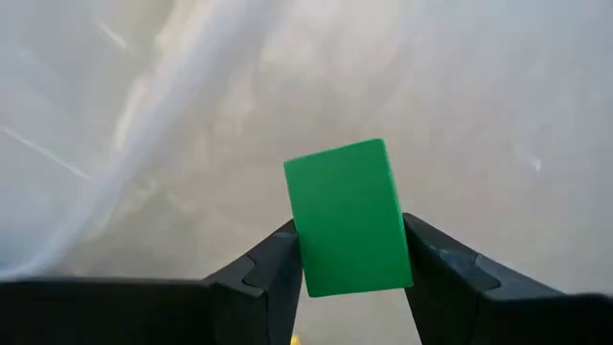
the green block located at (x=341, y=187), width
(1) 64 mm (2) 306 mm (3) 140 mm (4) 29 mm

(4) 29 mm

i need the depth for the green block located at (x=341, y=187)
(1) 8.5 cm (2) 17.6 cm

(1) 8.5 cm

